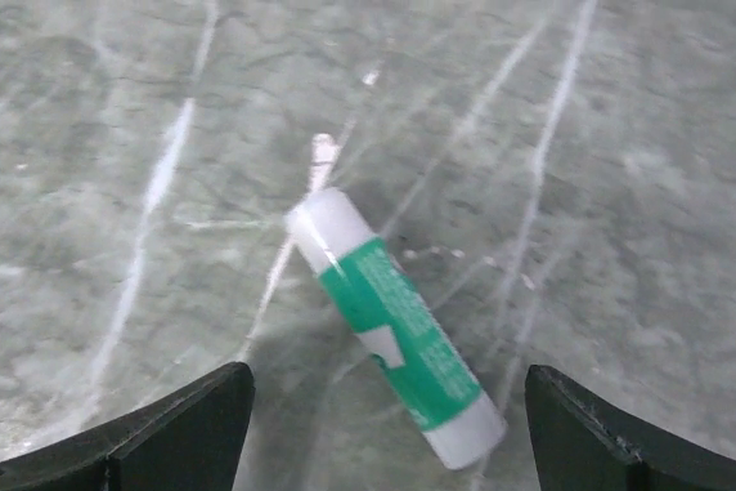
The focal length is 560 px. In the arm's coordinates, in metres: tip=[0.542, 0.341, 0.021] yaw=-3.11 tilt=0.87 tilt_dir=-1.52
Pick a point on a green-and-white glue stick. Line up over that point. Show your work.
Green-and-white glue stick: pixel (395, 329)
Going straight down, the gripper lands at: (388, 376)
Offset right in the image ≈ 0.002 m
Offset up in the image ≈ 0.014 m
Image right, in the arm's axes = (cos(yaw), sin(yaw)) = (cos(-3.11), sin(-3.11)) = (-1.000, -0.032)
Image up, in the arm's axes = (-sin(yaw), cos(yaw)) = (0.032, -1.000)
Move = offset right × image right + offset up × image up = 0.002 × (-1.000, -0.032) + 0.014 × (0.032, -1.000) = (-0.002, -0.014) m
Goal = tip + move = (0.542, 0.341) + (-0.002, -0.014) = (0.540, 0.327) m
Distance to move = √((-0.002)² + (-0.014)²) = 0.014 m
Lined up before the move (within 0.02 m)? 0.014 < 0.02, so yes
